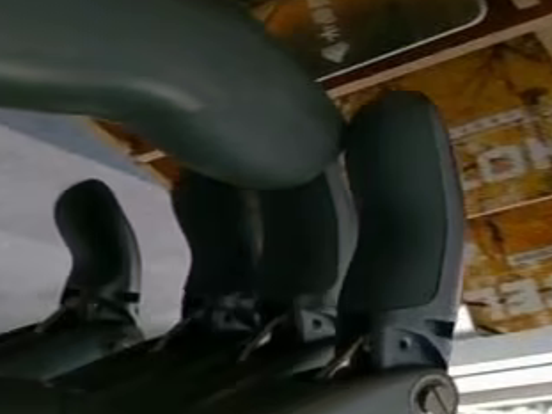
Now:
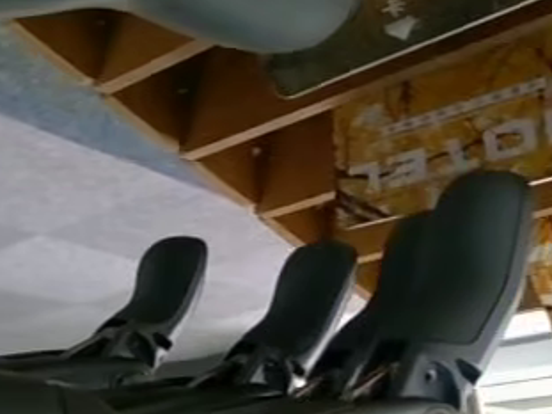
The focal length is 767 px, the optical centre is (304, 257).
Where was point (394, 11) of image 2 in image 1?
[330, 37]
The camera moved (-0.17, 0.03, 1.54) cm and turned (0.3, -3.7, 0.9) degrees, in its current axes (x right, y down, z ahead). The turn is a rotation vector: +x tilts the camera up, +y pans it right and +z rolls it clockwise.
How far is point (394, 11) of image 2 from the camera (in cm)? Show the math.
In image 1: (330, 37)
Lens distortion: small
Corrected for the turn = (330, 37) rotated by (-0.3, 3.7, -0.9) degrees = (376, 40)
Disparity in y = 40 - 11 = 29 px
Pixels from centre = 40 - 257 = -217 px
Depth = (focal length * move down - pixels from centre * move ahead) / disparity = (767 * 0.03 - (-217) * 1.54) / 29 = (23.01 - (-334.18)) / 29 = 357.19 / 29 = 12.3 cm
